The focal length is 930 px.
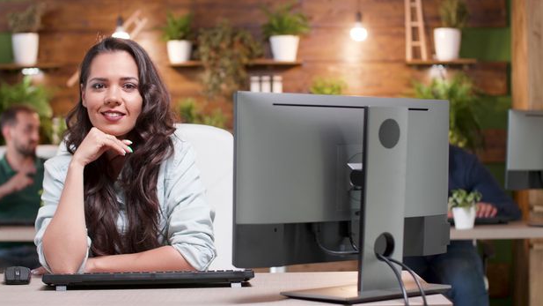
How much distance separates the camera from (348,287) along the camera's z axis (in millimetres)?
2158

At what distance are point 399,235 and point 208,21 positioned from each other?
4876 millimetres

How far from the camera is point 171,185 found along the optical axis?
266cm

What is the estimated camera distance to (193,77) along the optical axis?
22.3ft

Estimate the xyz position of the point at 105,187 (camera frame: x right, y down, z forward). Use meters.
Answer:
(-0.47, 0.10, 2.64)

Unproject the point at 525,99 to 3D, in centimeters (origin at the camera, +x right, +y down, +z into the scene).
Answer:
(156, -33, 571)

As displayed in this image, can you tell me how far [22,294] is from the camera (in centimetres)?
213

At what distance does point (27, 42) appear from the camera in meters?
6.69

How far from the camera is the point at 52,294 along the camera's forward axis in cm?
210

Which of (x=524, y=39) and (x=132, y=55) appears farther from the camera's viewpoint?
(x=524, y=39)

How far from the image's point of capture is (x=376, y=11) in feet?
22.1

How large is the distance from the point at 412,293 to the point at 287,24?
15.1 ft

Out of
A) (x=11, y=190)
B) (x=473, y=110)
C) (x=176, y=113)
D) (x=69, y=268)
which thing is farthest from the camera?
(x=473, y=110)

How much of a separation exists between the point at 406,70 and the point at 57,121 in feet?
8.27

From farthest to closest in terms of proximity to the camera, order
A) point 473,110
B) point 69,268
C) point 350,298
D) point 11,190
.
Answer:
point 473,110 > point 11,190 > point 69,268 > point 350,298

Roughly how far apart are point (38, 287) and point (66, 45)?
486 cm

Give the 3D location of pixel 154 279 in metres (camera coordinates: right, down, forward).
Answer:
(-0.27, 0.29, 2.17)

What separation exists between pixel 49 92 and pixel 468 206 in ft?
11.8

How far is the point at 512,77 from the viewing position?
6.22 m

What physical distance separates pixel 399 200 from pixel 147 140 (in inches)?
35.4

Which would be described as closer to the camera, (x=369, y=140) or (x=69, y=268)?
(x=369, y=140)

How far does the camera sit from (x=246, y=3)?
6.76 metres

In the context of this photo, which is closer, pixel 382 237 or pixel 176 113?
pixel 382 237
